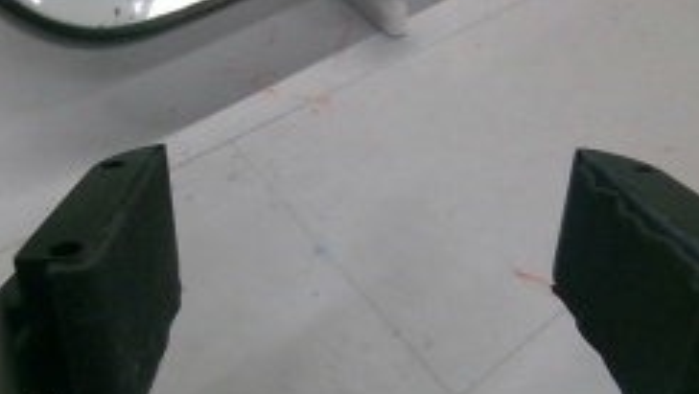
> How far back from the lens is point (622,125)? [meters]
0.206
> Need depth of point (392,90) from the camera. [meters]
0.200
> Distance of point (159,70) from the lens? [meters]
0.191
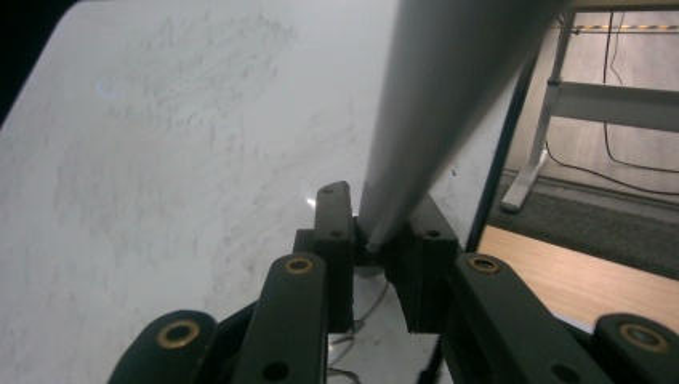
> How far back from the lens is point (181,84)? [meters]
0.203
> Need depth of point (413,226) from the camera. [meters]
0.080
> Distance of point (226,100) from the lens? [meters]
0.181
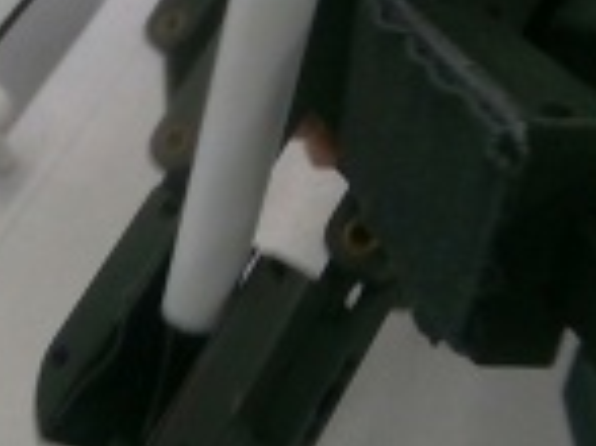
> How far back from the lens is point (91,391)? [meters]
0.136
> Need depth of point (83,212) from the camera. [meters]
0.258
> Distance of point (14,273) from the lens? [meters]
0.242
